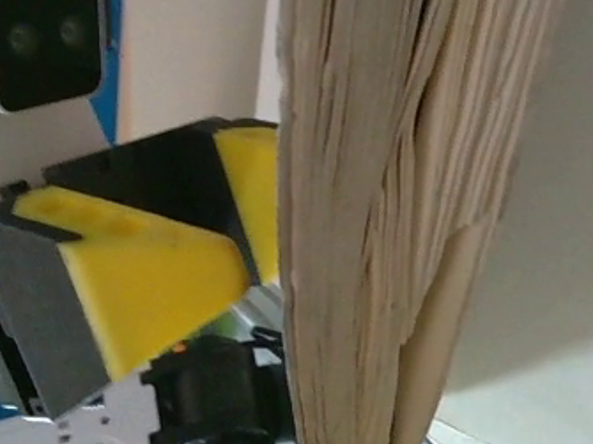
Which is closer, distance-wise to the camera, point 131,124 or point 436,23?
point 436,23

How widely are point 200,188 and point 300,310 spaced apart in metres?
0.181

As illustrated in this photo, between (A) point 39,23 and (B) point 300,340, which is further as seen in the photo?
(A) point 39,23

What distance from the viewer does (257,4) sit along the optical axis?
0.759 m

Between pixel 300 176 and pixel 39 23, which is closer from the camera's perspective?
pixel 300 176

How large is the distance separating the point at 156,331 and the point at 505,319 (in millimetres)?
272

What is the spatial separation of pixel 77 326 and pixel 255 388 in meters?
0.341

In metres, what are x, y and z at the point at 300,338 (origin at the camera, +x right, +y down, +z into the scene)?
(0.000, 0.013, 0.077)

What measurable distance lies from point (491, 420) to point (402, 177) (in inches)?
14.01

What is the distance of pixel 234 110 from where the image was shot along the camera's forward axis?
0.784 meters

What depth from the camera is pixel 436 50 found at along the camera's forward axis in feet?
0.243

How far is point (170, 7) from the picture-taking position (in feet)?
2.390

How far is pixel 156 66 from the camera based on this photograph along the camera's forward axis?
29.05 inches

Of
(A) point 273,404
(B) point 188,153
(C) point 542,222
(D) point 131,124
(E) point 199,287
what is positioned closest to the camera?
(E) point 199,287

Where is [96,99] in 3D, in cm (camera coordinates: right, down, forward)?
(-20.2, -12.3, 72.4)

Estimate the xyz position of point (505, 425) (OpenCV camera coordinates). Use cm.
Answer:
(11.9, 11.6, 38.4)

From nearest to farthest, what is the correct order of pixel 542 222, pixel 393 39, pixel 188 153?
1. pixel 393 39
2. pixel 188 153
3. pixel 542 222

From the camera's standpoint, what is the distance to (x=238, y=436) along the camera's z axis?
472 millimetres

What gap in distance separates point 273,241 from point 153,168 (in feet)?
0.159

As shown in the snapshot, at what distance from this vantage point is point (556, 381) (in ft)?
1.149

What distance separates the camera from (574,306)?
0.341m

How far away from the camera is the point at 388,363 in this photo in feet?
0.265

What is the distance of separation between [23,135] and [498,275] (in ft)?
0.876
